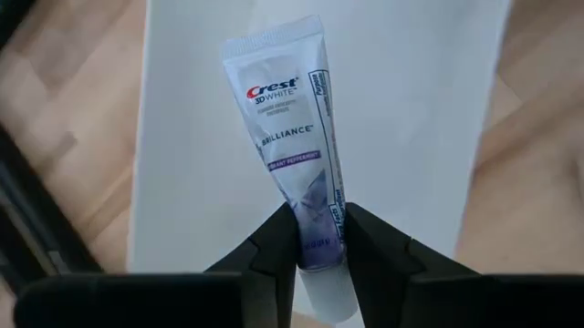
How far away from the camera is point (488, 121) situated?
16.2 centimetres

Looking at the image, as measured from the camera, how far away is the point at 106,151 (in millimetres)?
233

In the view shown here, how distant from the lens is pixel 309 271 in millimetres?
94

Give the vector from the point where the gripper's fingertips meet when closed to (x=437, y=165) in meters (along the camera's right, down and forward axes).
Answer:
(0.073, -0.020, 0.061)

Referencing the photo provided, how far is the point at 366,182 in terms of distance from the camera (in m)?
0.180

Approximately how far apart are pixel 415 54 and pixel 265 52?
10.8 cm

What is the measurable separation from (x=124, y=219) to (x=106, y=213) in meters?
0.019

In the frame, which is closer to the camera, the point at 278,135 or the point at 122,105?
the point at 278,135

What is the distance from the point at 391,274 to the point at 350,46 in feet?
0.478

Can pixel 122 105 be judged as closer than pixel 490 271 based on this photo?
No

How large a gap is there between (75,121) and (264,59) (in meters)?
0.222

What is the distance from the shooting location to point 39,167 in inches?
10.00

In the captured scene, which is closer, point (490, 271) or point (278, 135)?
point (278, 135)

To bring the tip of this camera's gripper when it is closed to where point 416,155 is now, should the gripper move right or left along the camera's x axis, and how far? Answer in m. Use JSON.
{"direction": "right", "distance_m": 0.061}

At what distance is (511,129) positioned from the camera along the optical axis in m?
0.159

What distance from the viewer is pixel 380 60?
171mm

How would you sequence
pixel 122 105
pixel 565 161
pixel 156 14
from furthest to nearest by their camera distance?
pixel 122 105, pixel 156 14, pixel 565 161

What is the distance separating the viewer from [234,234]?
19.6 centimetres

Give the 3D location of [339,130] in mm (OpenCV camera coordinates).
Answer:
(28, -22, 181)

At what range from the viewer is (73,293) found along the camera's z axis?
0.115 feet

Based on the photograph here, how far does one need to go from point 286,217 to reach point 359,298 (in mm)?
32

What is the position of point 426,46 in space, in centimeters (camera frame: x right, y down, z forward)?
(7.4, -6.8, 16.5)

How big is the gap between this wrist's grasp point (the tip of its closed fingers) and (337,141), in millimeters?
82

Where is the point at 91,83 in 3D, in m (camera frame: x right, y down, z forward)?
(-0.160, -0.066, 0.232)

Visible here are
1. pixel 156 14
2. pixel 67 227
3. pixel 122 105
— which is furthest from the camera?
pixel 67 227

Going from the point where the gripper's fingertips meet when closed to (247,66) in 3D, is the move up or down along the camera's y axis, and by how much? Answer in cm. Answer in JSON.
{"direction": "up", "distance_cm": 5.2}

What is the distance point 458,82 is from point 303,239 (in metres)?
0.134
